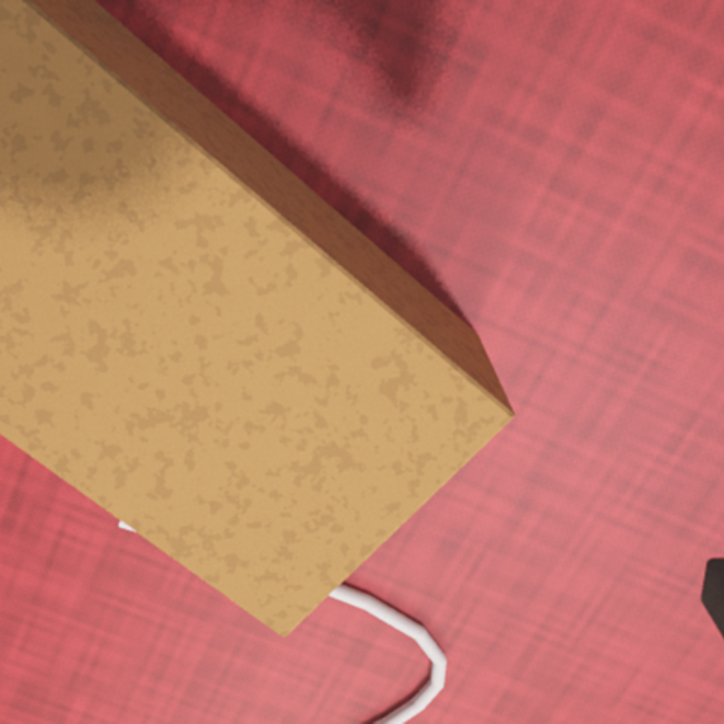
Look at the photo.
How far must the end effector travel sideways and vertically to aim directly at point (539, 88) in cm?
right 4.8, up 5.8
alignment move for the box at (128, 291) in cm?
left 4.5, up 2.2
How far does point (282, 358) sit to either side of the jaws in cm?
left 1.3
